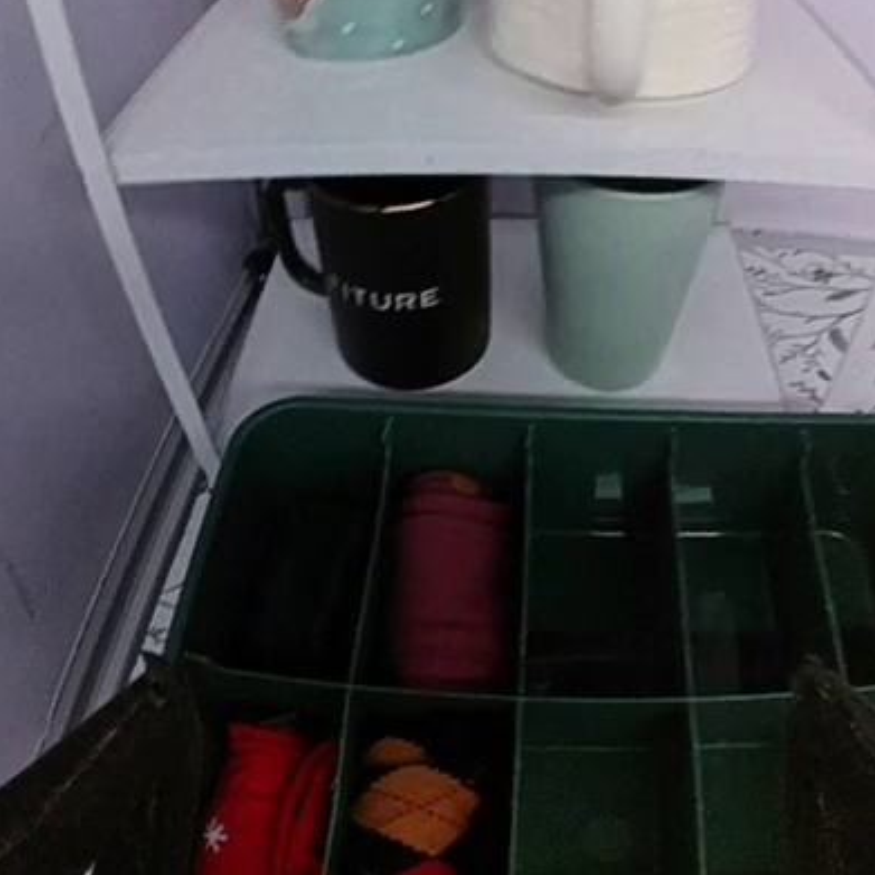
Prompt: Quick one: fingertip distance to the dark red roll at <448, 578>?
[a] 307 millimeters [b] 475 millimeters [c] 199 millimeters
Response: c

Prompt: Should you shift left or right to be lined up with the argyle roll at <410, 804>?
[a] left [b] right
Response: a

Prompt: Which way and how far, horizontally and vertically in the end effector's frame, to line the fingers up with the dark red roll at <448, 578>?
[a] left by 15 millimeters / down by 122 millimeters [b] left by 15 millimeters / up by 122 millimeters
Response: a

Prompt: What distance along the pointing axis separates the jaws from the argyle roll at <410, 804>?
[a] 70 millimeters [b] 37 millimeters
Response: a

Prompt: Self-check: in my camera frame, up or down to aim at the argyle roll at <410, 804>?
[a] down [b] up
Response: a

